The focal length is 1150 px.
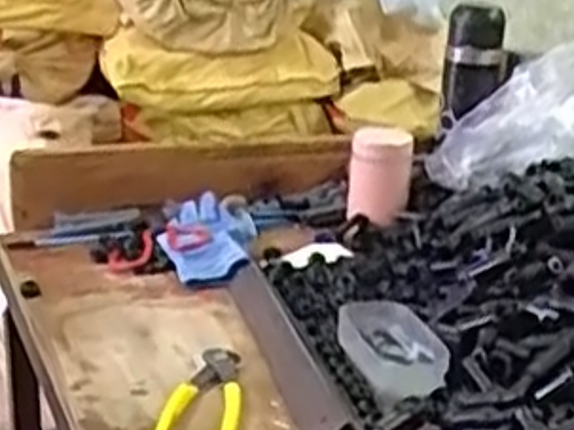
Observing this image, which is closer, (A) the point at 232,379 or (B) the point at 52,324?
(A) the point at 232,379

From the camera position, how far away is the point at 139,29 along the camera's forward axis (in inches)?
86.68

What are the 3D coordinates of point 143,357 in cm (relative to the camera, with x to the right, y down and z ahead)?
(-12.0, 11.8, 95.7)

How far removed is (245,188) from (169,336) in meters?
0.307

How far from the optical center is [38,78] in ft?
7.430

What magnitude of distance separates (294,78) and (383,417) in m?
1.418

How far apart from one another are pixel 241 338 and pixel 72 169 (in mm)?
303

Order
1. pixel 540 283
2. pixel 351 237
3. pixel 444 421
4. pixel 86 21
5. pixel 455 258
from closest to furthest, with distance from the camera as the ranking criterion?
pixel 444 421 → pixel 540 283 → pixel 455 258 → pixel 351 237 → pixel 86 21

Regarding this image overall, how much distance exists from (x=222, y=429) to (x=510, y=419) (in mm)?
207

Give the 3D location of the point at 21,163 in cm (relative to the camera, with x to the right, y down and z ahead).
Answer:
(-27.3, -5.2, 119.2)

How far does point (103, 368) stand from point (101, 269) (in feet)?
0.587

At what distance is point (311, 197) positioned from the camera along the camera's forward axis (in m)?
1.265

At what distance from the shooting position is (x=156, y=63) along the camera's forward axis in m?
2.147

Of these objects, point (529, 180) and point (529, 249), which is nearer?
point (529, 249)

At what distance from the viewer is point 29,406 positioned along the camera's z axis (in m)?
1.198

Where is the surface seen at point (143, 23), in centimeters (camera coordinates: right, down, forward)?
(-26.8, -35.5, 217.2)

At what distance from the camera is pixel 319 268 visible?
1.101 m

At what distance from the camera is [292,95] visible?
7.304 ft

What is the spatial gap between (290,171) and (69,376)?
0.428 m

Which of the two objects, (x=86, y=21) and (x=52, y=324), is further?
(x=86, y=21)

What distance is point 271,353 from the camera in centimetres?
94.2

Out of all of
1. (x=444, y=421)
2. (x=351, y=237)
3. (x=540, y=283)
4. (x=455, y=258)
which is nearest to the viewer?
(x=444, y=421)

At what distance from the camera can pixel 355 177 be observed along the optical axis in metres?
1.206
